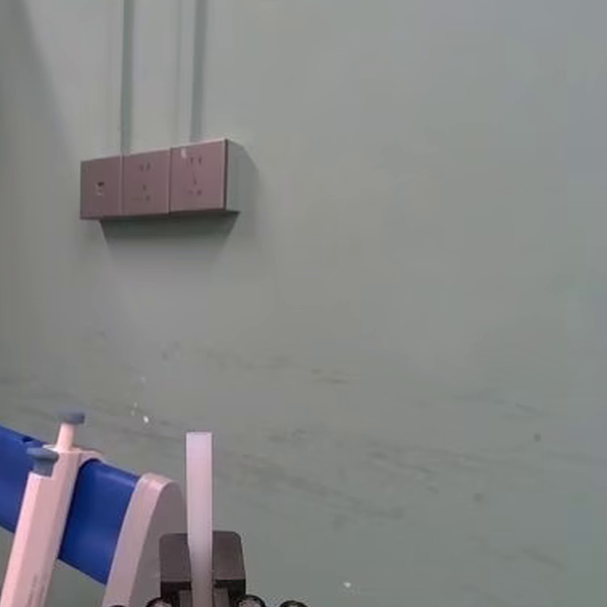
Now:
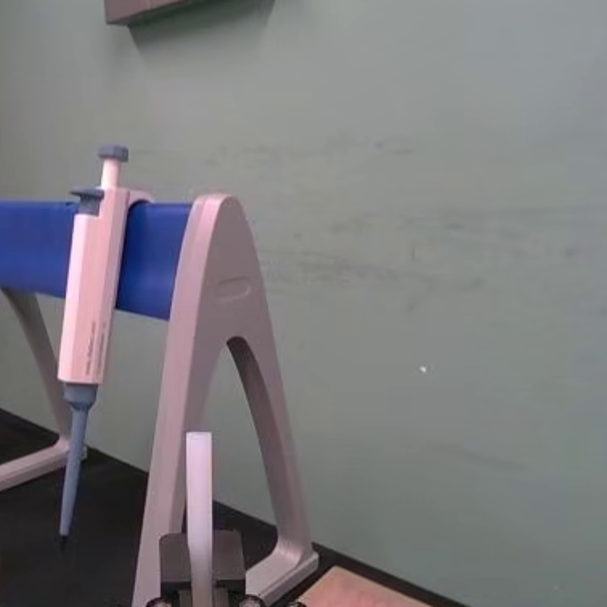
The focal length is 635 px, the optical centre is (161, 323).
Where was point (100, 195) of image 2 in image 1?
[54, 457]
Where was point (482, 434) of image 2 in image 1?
out of view
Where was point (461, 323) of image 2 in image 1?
[383, 546]
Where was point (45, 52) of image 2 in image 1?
[21, 226]
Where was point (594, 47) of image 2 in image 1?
[496, 325]
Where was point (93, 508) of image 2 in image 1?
out of view
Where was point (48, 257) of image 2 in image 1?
[0, 485]
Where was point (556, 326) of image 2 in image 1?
[466, 564]
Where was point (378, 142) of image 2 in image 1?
[315, 368]
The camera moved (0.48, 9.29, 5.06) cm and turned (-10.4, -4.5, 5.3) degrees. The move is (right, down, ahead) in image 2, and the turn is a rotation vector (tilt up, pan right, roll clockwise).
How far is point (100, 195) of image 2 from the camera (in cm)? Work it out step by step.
Match in image 1: (54, 457)
Lens distortion: small
With the camera's turn undone = (54, 457) rotated by (10.4, 4.5, -5.3) degrees = (114, 346)
Parallax in y = 346 − 195 = 151 px
Pixels from centre = 346 − 323 = 23 px
Depth = (focal length × move down − pixels from centre × move ahead) ÷ parallax = (635 × 9.29 − 23 × 5.06) ÷ 151 = (5899.15 − 116.38) ÷ 151 = 5782.77 ÷ 151 = 38.3 cm
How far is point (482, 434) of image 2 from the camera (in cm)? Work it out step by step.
Match in image 1: out of view, so can't triangulate
Estimated depth ≈ 65.6 cm
